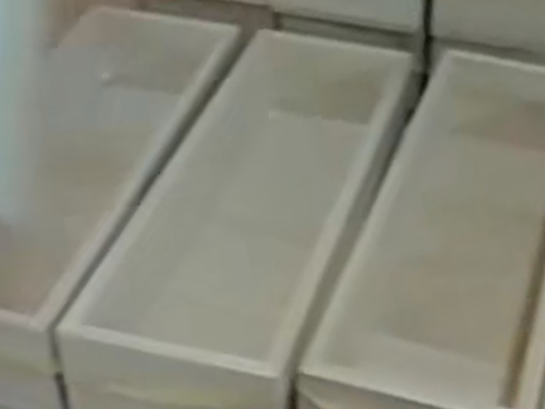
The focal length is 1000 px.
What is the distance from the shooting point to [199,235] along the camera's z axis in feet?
1.934

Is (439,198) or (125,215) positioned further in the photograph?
(439,198)

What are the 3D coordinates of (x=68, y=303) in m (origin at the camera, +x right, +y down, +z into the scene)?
(-0.092, 0.045, 0.459)

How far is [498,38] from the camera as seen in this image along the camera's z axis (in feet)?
2.083

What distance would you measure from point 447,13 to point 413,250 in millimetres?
168

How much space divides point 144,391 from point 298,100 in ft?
0.826

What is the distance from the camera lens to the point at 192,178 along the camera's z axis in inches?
23.21

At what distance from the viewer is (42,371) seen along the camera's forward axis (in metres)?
0.462

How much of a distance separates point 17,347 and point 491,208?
28.5 centimetres

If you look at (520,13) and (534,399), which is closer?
(534,399)

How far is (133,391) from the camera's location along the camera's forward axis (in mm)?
459

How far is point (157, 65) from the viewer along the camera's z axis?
671 mm

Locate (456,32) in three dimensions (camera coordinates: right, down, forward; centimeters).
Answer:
(11.8, -11.1, 64.0)

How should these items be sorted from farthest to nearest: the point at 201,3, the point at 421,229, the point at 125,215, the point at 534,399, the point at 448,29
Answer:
the point at 201,3 → the point at 448,29 → the point at 421,229 → the point at 125,215 → the point at 534,399

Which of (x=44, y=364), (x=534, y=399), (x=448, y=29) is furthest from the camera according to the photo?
(x=448, y=29)

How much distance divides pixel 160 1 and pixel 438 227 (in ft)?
0.898

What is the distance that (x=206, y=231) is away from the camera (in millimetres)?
592

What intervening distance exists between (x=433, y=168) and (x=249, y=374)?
20.7 cm

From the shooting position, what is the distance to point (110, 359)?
44.9 centimetres

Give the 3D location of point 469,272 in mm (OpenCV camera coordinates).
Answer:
(114, 39, 572)

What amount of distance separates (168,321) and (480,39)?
0.267 m

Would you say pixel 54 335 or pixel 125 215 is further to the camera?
pixel 125 215

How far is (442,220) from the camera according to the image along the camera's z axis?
0.577 m
